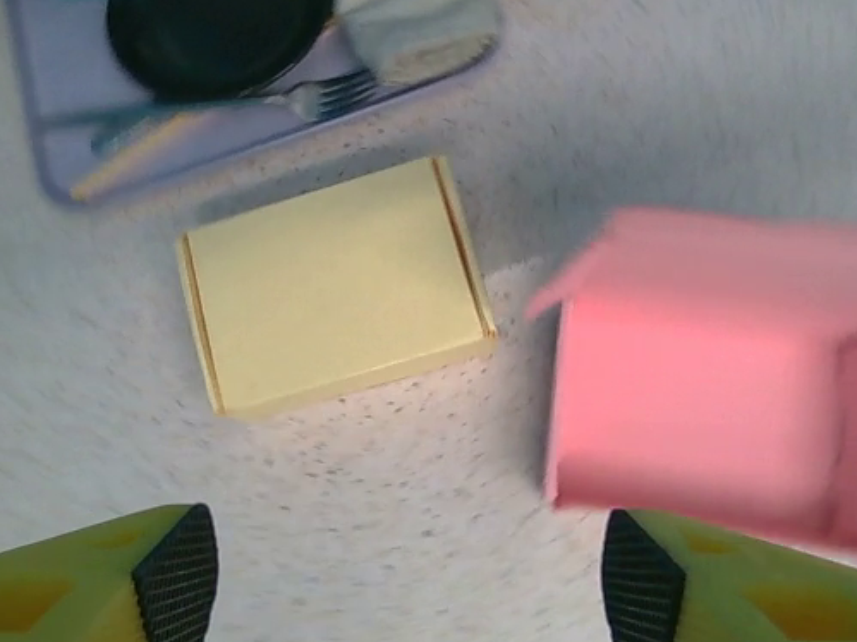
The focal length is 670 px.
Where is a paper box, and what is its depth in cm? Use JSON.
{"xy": [729, 392], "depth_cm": 34.9}
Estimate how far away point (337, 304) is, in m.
0.346
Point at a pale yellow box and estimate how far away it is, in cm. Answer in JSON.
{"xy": [339, 289], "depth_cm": 34.7}
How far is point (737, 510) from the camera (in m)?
0.337
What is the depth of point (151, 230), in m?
0.416
